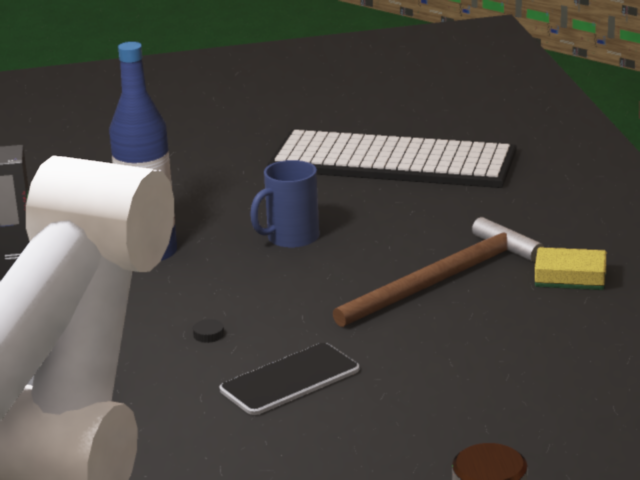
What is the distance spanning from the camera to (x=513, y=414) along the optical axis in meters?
1.950

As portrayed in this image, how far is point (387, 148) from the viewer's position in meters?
2.583

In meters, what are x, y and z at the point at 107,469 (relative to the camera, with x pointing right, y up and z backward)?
(-0.208, -0.224, -1.658)

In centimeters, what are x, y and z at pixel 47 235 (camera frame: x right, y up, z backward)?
(-26.5, 0.4, -164.7)

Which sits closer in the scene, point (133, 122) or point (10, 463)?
point (10, 463)

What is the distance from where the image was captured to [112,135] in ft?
7.387

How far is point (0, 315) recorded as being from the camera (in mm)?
1612

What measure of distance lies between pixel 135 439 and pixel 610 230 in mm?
896

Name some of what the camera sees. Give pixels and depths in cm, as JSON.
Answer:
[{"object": "sponge", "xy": [570, 268], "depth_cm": 219.5}, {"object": "keyboard", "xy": [399, 157], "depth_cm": 255.4}]

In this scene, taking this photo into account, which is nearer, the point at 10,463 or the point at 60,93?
the point at 10,463

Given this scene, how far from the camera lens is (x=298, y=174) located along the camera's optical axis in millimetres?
2366

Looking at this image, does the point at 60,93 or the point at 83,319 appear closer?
the point at 83,319

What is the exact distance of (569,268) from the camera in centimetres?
219.5

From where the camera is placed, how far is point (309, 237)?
234.5cm

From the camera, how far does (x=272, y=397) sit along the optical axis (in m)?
1.988

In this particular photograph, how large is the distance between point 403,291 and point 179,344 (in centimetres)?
29.7

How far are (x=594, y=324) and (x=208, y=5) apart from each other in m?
3.511

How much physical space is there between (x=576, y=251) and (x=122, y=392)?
0.633 meters
